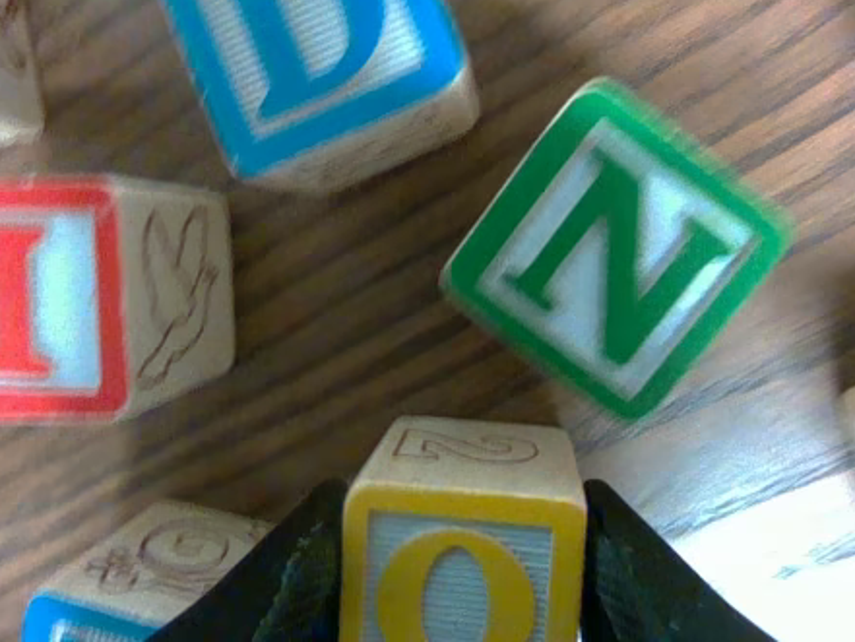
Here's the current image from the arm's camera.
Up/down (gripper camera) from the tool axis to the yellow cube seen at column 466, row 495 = Up
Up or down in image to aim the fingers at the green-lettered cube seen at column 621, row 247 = Up
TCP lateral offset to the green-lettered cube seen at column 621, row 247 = Right 2.0 cm
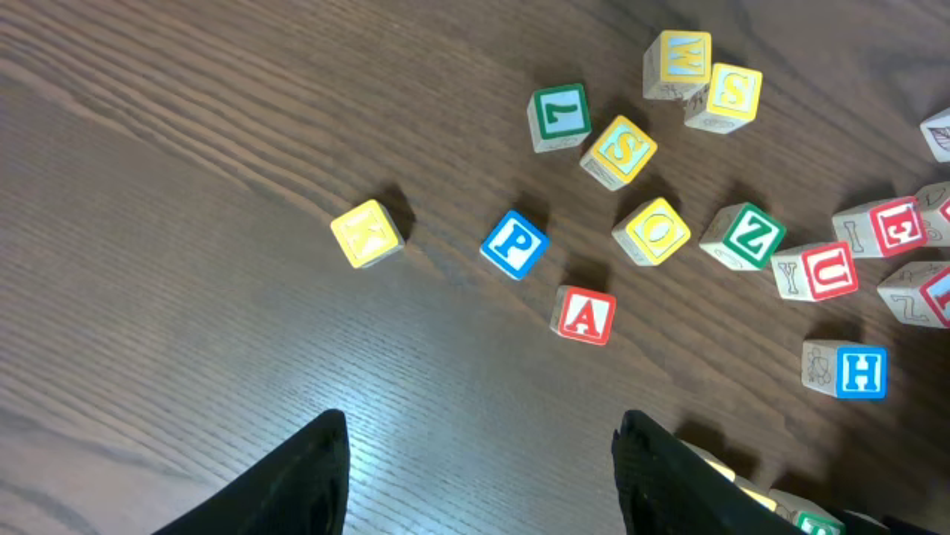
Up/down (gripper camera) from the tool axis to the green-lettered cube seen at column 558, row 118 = Up
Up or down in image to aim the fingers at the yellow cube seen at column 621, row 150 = Up
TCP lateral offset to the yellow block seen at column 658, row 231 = Right 10.4 cm
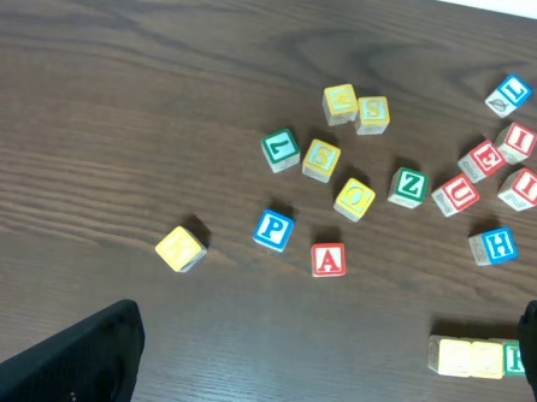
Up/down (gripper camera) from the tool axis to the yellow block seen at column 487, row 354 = Down
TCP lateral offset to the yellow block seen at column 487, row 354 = Right 14.4 cm
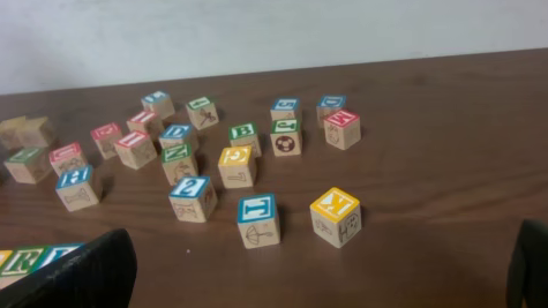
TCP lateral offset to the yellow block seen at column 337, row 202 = Right 1.5 cm
